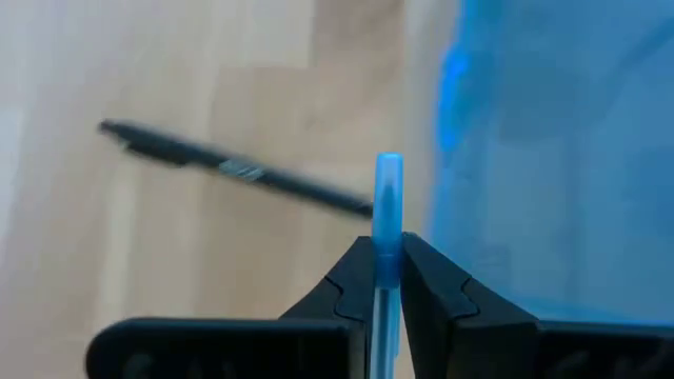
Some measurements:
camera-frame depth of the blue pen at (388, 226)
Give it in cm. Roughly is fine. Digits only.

10

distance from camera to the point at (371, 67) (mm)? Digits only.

170

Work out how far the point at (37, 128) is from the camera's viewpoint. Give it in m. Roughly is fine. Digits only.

0.16

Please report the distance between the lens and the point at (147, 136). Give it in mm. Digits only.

160

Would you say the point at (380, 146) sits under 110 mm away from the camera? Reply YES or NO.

NO.

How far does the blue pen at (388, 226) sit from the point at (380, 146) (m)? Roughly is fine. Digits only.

0.08

